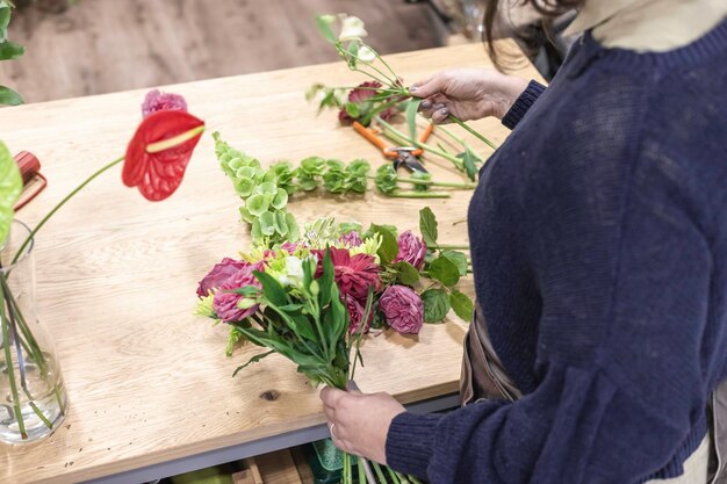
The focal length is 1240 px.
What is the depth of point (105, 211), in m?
2.191
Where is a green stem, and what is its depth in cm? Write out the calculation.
Pixel: (60, 206)
Edge pixels: (13, 258), (123, 157)
Size in the image = sqrt((123 - 13)**2 + (258 - 157)**2) = 149 px
True size ~ 20.0 cm
Depth = focal length * true size / size in the image = 1240 * 20.0 / 149 = 166.4 cm
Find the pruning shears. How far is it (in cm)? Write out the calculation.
Pixel: (397, 151)
Edge pixels: (353, 128), (426, 171)
Size in the image = sqrt((426 - 353)**2 + (171 - 128)**2) = 85 px
True size ~ 16.0 cm
Depth = focal length * true size / size in the image = 1240 * 16.0 / 85 = 233.4 cm
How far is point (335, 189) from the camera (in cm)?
224.3
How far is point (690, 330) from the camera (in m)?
1.518
